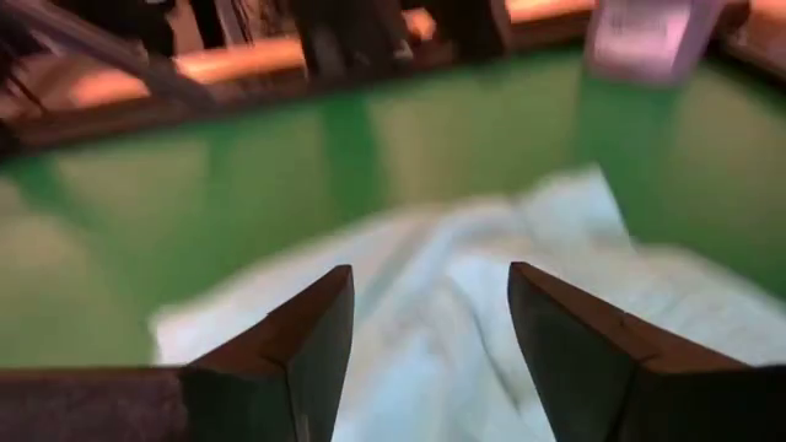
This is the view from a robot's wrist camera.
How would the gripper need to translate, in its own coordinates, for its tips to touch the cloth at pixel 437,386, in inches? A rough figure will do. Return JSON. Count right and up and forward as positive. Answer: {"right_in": 0, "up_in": -4, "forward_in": 2}
